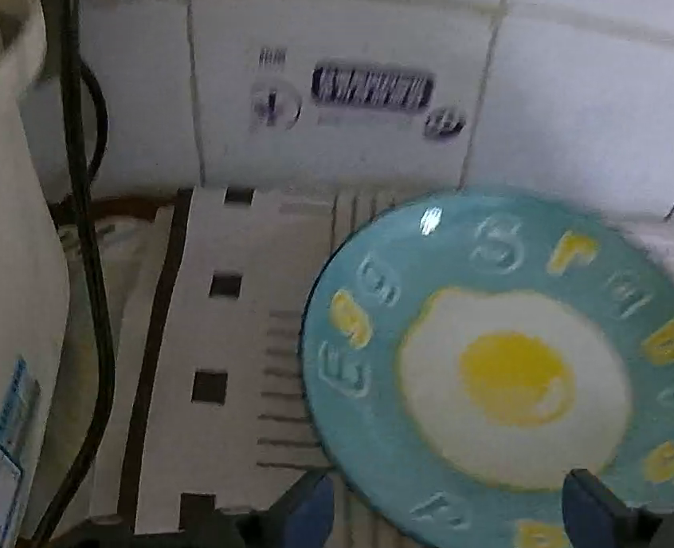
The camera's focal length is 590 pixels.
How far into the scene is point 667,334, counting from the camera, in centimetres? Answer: Roughly 26.7 cm.
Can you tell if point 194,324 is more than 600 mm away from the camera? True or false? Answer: False.
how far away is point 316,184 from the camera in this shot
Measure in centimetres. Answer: Roughly 34.5 cm.
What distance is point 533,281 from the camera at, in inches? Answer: Roughly 12.0 in.
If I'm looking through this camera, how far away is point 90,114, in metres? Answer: Roughly 0.309 m.
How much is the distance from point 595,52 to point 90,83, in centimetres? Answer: Roughly 26.6 cm.
